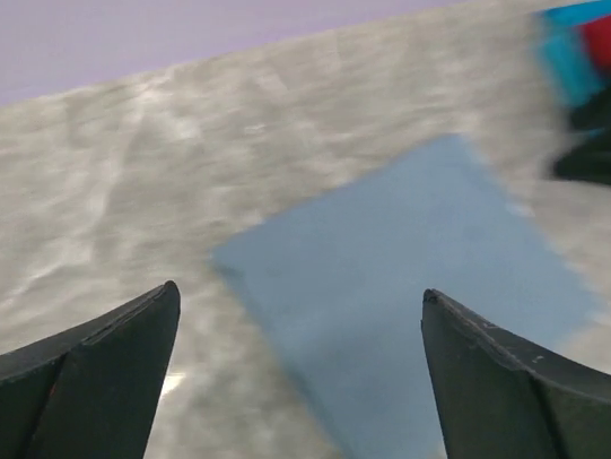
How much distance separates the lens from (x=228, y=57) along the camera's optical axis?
0.45 m

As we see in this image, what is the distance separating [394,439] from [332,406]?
5.9cm

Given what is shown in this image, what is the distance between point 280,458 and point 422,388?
0.14 m

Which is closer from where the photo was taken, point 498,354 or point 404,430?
point 498,354

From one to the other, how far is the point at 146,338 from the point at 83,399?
33 millimetres

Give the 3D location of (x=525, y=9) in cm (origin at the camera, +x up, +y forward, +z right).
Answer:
(28.9, 57.8, 28.9)

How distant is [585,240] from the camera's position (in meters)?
0.47

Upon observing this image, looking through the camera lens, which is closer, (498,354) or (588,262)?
(498,354)

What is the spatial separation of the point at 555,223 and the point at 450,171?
0.13 meters

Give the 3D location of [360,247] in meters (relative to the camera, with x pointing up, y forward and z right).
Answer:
(-0.016, 0.411, 0.052)

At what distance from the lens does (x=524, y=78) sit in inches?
21.00

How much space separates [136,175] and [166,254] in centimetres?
7.7

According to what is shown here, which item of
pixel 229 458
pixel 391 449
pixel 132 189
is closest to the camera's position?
pixel 229 458

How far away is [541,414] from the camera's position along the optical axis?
6.9 centimetres

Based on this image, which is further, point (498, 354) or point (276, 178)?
point (276, 178)

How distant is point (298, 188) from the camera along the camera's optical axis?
41.9 cm

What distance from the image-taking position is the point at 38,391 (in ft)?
0.25

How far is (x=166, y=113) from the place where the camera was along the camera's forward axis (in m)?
0.42

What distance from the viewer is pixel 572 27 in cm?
52.6

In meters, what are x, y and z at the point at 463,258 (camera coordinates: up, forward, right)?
(-0.028, 0.430, 0.156)

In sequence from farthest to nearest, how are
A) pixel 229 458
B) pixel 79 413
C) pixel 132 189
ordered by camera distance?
1. pixel 132 189
2. pixel 229 458
3. pixel 79 413

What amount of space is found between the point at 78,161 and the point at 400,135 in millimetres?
308

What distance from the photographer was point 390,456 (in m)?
0.35
